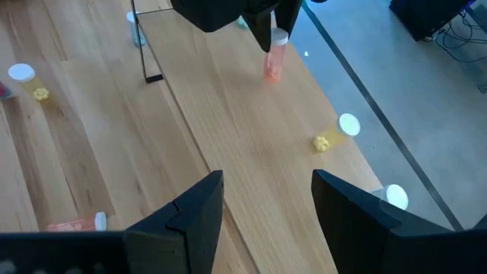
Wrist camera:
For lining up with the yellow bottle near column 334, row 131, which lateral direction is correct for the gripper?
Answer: right
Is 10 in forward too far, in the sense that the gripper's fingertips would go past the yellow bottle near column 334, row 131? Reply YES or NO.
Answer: YES
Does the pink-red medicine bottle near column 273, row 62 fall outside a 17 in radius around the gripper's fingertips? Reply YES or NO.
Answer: NO
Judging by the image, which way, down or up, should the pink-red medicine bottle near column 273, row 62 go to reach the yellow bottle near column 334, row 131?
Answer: down
